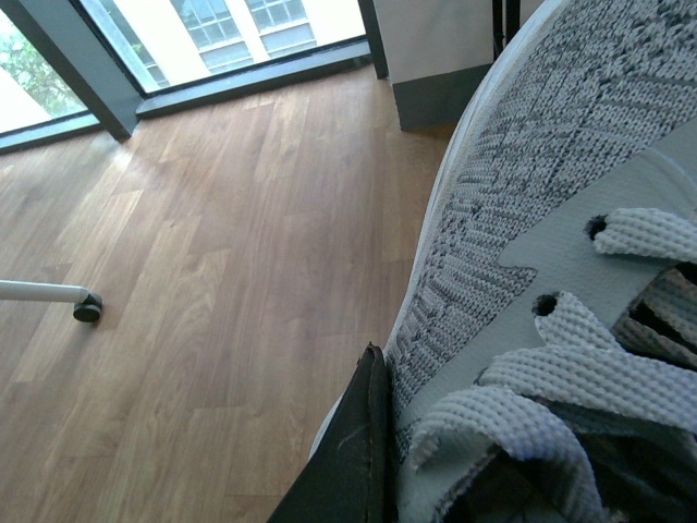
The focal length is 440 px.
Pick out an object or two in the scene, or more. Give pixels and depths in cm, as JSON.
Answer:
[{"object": "black caster", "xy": [88, 308], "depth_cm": 85.5}]

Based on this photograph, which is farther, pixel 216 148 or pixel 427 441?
pixel 216 148

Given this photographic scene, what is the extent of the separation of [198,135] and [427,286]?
48.42 inches

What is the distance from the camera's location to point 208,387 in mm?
689

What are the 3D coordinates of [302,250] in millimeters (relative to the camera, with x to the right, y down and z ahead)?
(-85, -34, 805)

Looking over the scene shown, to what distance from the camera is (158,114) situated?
1.26 m

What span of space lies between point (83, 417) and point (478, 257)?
848 millimetres

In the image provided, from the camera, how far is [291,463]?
566 mm

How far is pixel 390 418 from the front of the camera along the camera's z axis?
7.7cm

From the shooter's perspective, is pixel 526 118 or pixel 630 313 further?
pixel 526 118

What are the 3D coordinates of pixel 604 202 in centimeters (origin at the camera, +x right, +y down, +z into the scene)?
(4.0, -1.0, 6.7)

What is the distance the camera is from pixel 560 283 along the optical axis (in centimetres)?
6.6

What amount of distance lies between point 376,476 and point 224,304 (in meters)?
0.76

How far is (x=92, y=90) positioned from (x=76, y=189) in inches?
10.94

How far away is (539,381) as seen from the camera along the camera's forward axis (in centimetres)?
6.0

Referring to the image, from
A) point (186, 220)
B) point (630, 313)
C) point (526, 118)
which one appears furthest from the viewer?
point (186, 220)

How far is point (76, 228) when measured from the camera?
3.608ft

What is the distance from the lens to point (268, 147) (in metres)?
1.04
